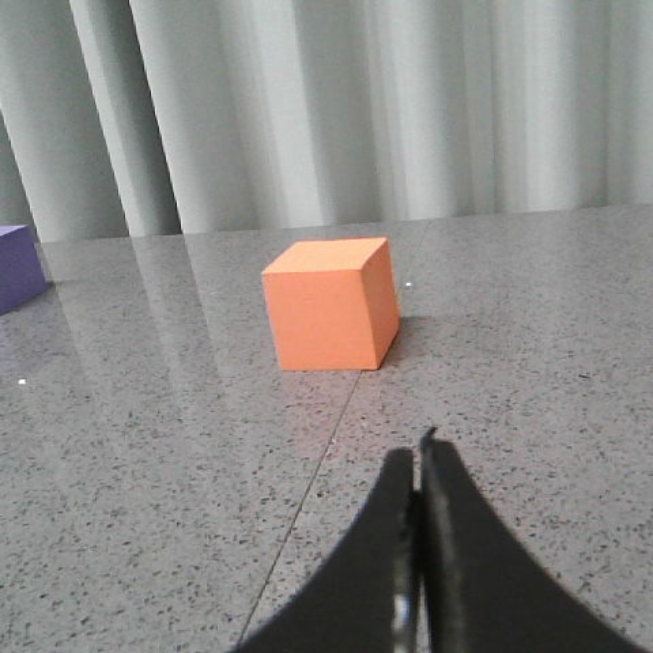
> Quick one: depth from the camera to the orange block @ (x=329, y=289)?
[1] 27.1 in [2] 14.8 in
2
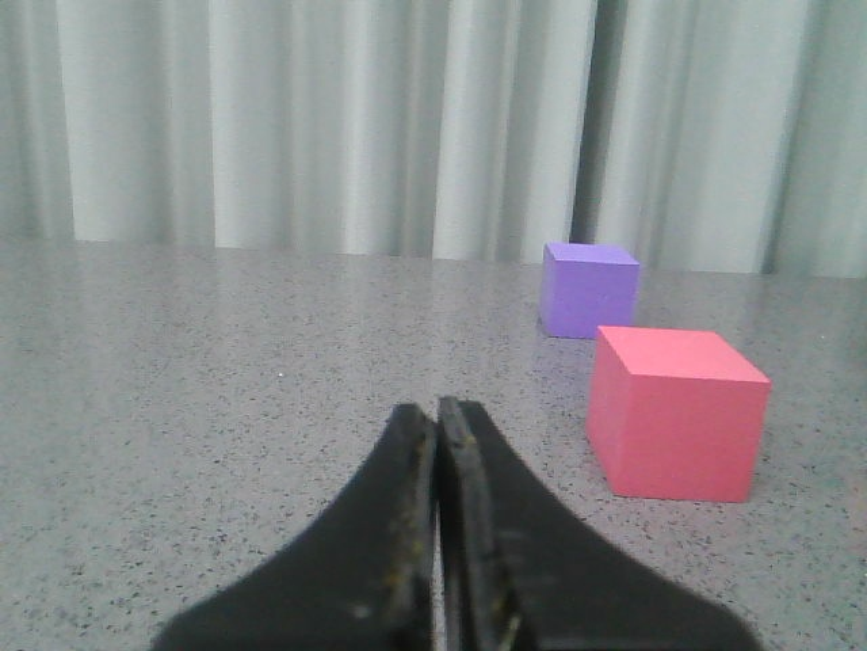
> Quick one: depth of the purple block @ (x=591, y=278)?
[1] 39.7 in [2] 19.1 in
2
